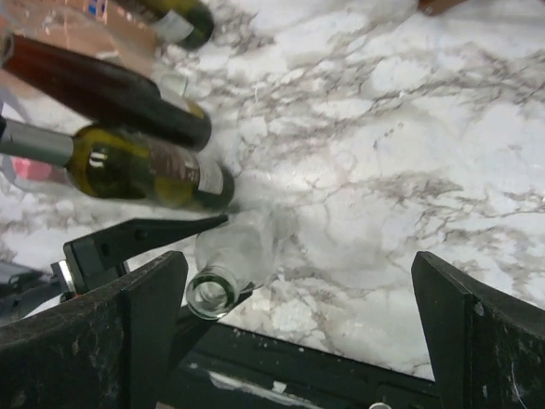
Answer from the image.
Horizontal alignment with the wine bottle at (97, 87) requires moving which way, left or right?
left
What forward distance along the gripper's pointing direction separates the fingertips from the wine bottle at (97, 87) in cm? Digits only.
27
